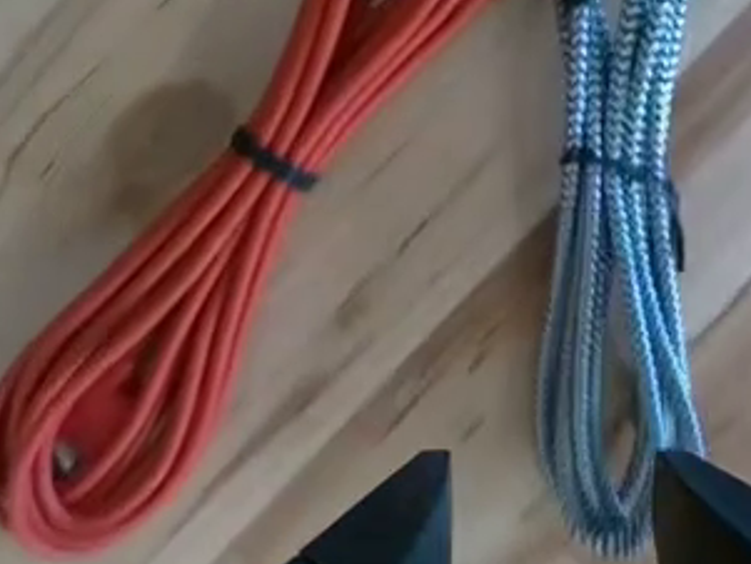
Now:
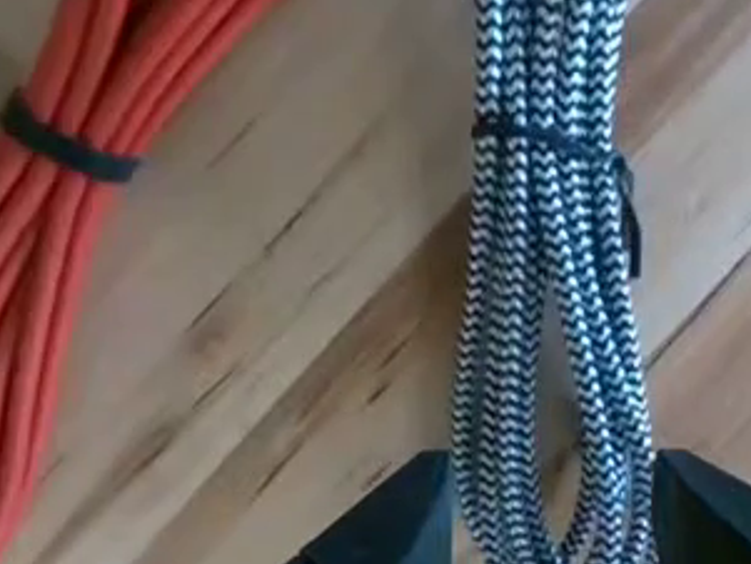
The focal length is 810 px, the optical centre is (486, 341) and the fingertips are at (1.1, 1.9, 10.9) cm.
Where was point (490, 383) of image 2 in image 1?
[566, 354]
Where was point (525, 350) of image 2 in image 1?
[595, 328]
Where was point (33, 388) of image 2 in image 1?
[228, 346]
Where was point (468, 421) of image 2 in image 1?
[548, 384]
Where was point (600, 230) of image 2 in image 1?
[654, 237]
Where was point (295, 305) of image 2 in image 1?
[419, 292]
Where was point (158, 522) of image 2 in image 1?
[306, 455]
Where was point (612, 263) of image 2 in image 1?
[663, 262]
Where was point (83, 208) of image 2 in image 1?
[280, 209]
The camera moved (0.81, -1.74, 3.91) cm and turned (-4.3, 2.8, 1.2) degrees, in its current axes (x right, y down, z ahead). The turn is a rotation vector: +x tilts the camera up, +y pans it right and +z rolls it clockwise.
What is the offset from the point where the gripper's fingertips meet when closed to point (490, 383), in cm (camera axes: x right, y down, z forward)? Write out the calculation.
In image 1: (566, 354)
Lens distortion: small
Corrected for the turn = (566, 354) rotated by (4.3, -2.8, -1.2) degrees = (526, 292)
Parallax in y = 292 - 383 = -91 px
Pixels from centre = 292 - 341 = -49 px
Depth = (focal length * move down - pixels from centre * move ahead) / parallax = (810 * (-1.74) - (-49) * 3.91) / (-91) = (-1409.4 - (-191.59)) / (-91) = -1217.81 / (-91) = 13.4 cm
Right of the camera = (x - centre x) * depth / focal length = (490 - 486) * 13.4 / 810 = 0.1 cm
Down from the camera = (y - centre y) * depth / focal length = (383 - 341) * 13.4 / 810 = 0.7 cm
From the fingertips = (right, down, depth) - fingertips = (0.1, 0.7, 13.4) - (1.1, 1.9, 10.9) = (-1.0, -1.2, 2.5) cm
Would the fingertips close on that exact spot? no
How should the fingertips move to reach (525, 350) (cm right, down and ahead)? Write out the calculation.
In image 1: (595, 328)
Lens distortion: small
Corrected for the turn = (595, 328) rotated by (4.3, -2.8, -1.2) degrees = (554, 265)
Parallax in y = 265 - 350 = -85 px
Pixels from centre = 265 - 341 = -76 px
Depth = (focal length * move down - pixels from centre * move ahead) / parallax = (810 * (-1.74) - (-76) * 3.91) / (-85) = (-1409.4 - (-297.16)) / (-85) = -1112.24 / (-85) = 13.1 cm
Right of the camera = (x - centre x) * depth / focal length = (525 - 486) * 13.1 / 810 = 0.6 cm
Down from the camera = (y - centre y) * depth / focal length = (350 - 341) * 13.1 / 810 = 0.1 cm
From the fingertips = (right, down, depth) - fingertips = (0.6, 0.1, 13.1) - (1.1, 1.9, 10.9) = (-0.5, -1.8, 2.2) cm
Would the fingertips close on that exact spot? no
